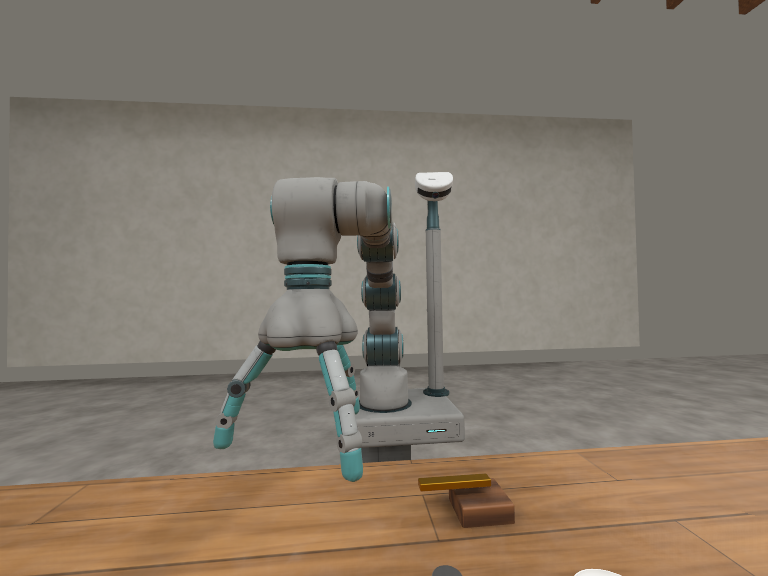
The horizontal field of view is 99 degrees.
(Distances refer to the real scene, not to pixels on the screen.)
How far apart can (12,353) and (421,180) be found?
8964 mm

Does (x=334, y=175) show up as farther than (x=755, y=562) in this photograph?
Yes

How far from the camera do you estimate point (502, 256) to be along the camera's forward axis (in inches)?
281.13

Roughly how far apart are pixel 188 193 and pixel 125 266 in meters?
1.881

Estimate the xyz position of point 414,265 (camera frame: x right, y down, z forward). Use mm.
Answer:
(651, -480, 6954)

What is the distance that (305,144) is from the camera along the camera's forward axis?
6.803 m

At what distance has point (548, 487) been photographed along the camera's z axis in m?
0.709

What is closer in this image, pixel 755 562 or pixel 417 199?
pixel 755 562

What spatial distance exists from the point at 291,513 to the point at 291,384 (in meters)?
4.260

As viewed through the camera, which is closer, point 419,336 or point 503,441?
point 503,441

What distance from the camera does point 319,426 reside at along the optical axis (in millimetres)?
3121

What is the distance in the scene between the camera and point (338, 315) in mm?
393

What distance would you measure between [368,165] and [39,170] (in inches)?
251.26

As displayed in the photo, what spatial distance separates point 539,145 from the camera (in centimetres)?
728.4

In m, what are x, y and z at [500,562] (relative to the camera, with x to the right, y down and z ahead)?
(0.184, 0.432, 0.513)

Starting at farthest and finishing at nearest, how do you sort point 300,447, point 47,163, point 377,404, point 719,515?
point 47,163
point 300,447
point 377,404
point 719,515

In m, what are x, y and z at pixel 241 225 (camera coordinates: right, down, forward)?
(-2.904, -1.274, 6.642)

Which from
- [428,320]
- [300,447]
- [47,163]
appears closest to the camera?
[428,320]

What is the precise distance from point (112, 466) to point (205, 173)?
5.764 m

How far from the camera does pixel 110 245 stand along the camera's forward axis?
21.000 feet

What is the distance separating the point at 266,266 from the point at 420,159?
3.966m

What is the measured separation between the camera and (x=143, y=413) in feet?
11.660

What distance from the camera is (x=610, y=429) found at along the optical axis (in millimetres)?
2947
